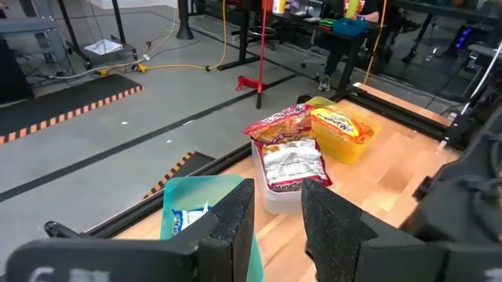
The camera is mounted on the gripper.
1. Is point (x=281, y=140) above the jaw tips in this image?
yes
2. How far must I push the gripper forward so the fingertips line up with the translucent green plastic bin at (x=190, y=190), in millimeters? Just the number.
280
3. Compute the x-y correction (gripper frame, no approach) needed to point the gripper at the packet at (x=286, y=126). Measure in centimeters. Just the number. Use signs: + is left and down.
(-5.0, 7.7)
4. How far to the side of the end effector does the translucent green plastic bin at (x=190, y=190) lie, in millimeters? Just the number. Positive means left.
117
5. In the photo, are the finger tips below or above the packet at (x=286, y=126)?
below
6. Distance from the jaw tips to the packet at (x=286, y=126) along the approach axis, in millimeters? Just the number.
359
